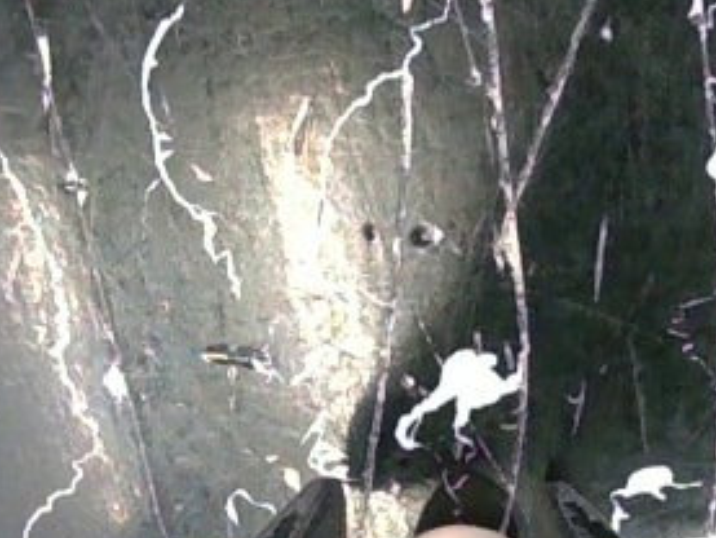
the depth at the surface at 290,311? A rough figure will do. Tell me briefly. Around 0.15 meters.
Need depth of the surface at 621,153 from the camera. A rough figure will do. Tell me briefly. 0.13 meters.
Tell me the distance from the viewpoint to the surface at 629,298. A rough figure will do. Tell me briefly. Depth: 0.13 meters.
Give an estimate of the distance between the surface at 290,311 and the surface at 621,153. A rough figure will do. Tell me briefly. Just about 0.05 meters.
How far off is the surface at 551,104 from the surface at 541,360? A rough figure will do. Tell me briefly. Around 0.04 meters, point to point.
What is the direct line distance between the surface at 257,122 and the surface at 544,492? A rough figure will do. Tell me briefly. About 0.06 meters apart.
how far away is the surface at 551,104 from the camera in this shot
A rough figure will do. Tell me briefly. Approximately 0.13 meters.
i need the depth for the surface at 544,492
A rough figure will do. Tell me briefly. Roughly 0.14 meters from the viewpoint.
